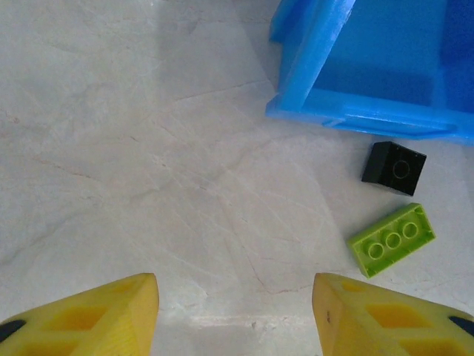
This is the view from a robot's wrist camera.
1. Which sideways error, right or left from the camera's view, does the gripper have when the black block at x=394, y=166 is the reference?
left
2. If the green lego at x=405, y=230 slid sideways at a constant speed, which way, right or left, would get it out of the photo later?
left
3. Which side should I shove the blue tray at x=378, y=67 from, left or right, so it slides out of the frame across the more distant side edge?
right
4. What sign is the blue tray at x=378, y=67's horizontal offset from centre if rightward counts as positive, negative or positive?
positive
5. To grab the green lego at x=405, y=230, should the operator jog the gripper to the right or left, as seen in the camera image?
right
